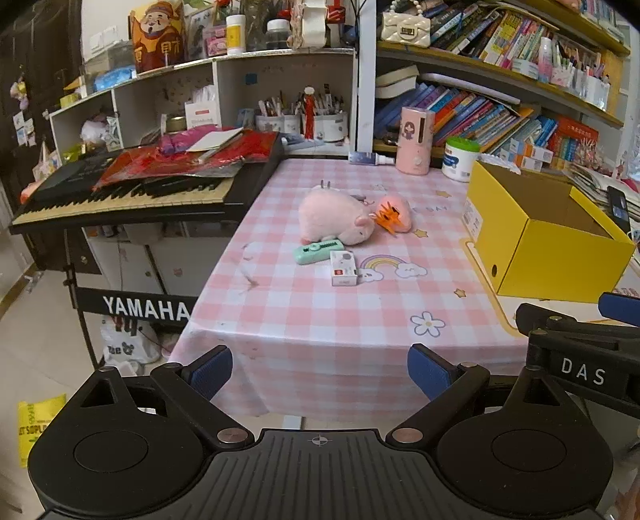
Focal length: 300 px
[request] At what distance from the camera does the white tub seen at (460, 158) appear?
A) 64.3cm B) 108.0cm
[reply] A
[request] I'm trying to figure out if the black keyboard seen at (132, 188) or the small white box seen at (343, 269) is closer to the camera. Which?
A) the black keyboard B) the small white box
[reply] B
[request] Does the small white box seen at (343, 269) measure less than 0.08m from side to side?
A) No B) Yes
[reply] B
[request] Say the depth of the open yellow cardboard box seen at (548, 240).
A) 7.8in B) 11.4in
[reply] B
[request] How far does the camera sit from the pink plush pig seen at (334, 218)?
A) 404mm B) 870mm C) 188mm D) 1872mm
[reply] A
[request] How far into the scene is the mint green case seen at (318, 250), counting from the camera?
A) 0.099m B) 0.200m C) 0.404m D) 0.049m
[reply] C
